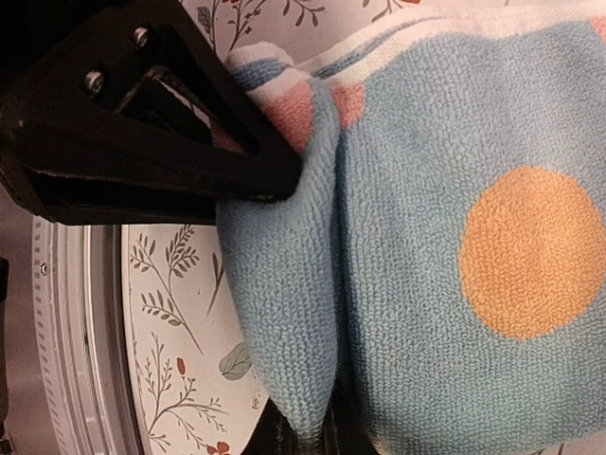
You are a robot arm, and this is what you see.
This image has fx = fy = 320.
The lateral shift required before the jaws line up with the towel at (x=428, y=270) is 33 mm to the right.
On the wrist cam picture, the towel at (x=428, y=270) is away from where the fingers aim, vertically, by 39 mm up.
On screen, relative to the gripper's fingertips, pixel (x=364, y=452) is lower.
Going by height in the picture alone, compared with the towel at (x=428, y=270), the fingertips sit lower.
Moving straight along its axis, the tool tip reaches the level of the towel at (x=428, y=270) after 9 mm.
